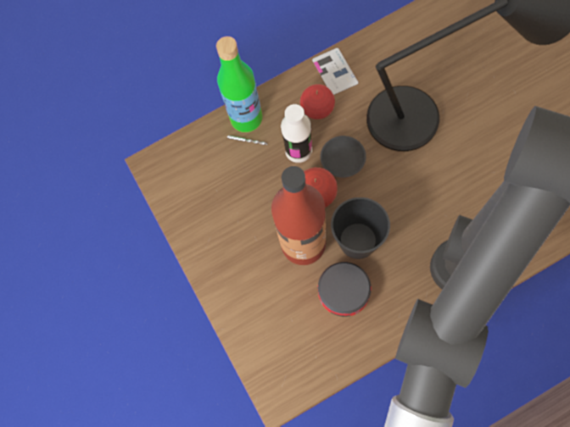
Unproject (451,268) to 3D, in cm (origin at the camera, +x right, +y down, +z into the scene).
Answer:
(25.6, 8.5, 95.6)

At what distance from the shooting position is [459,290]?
58.9 cm

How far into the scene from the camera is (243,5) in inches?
76.39

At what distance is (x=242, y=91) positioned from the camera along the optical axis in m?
0.992

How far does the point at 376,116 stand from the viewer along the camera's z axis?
3.597 feet

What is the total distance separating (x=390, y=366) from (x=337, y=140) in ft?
2.345

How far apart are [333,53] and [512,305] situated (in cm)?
83.7

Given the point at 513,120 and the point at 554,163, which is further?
the point at 513,120

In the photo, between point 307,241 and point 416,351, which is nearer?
point 416,351

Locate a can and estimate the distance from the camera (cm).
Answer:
(344, 289), 98.4 cm

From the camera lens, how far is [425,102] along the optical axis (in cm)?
109.8

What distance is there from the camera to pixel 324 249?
1.032m

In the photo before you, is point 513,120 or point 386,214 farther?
point 513,120

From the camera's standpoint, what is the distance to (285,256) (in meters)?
1.042

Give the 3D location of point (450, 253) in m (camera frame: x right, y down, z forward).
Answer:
(0.231, 0.056, 0.868)

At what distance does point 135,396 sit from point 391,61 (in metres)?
1.109

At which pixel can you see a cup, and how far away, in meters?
(360,226), 1.048 meters

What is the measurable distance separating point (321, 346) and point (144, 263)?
0.832 m

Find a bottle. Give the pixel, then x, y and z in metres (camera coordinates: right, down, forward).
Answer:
(297, 134), at (0.020, -0.128, 0.999)

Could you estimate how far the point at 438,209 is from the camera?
105.2cm
